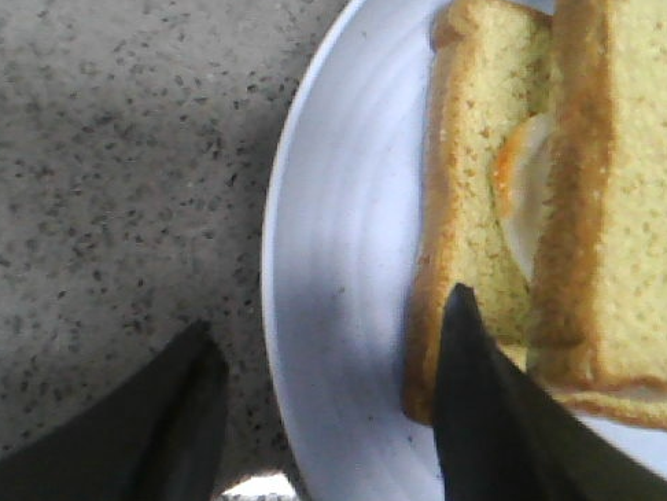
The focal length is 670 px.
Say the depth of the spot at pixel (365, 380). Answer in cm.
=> approximately 18.0 cm
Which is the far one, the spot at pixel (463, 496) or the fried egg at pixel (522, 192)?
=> the fried egg at pixel (522, 192)
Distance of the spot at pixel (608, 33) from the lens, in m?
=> approximately 0.155 m
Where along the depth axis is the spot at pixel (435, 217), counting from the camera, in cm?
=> approximately 17.9 cm
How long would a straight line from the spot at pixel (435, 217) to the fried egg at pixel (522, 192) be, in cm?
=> approximately 2.3 cm
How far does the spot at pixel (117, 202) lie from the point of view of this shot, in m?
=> approximately 0.176 m
